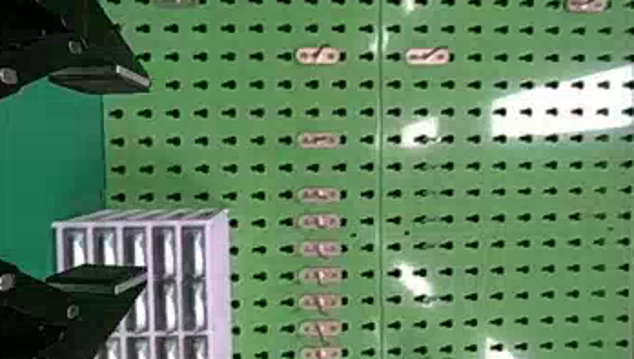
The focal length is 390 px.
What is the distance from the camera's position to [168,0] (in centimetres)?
68.5

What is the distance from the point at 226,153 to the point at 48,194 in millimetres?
277

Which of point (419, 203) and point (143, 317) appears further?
point (419, 203)

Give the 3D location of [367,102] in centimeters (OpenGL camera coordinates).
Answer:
(9.1, 13.9, -71.3)

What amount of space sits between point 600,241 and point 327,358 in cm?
57.7

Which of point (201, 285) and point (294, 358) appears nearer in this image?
point (201, 285)

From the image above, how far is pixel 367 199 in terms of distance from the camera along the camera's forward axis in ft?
2.364

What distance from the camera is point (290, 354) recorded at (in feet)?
2.466

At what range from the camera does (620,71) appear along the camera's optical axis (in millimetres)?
734

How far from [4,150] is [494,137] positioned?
773mm

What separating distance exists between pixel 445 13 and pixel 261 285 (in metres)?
0.599

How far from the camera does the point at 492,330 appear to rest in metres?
0.748

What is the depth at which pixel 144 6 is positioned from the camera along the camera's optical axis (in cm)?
68.5

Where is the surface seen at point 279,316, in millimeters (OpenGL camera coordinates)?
(-69, -252, -726)

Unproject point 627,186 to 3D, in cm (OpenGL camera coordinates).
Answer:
(59.4, -1.4, -74.8)

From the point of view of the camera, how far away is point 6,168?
1.531 feet

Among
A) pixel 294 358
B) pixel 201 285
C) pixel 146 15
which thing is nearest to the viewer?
pixel 201 285

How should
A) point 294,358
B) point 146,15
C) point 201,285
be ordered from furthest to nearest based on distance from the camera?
point 294,358, point 146,15, point 201,285

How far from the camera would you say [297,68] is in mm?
704

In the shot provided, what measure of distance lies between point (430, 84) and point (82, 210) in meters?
0.632

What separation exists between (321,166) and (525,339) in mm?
514

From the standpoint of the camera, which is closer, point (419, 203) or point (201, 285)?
point (201, 285)

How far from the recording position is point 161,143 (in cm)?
69.8
